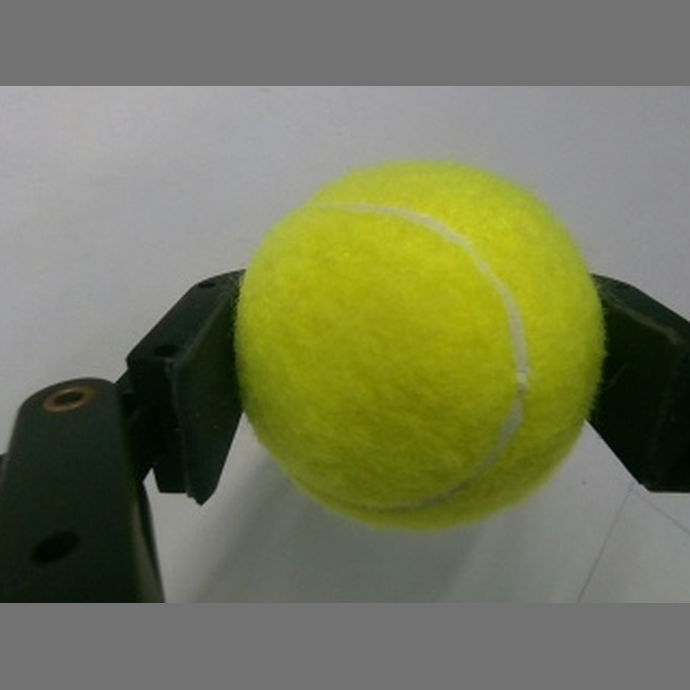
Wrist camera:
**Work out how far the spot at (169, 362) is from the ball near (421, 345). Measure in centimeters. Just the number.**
4.0

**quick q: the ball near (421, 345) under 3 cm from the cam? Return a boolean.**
false

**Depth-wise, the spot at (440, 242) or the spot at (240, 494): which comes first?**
spot at (440, 242)

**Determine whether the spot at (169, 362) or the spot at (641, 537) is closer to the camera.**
spot at (169, 362)

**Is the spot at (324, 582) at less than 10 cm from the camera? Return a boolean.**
false

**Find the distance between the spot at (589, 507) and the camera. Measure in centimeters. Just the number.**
15.3

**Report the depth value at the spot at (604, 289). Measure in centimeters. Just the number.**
9.7

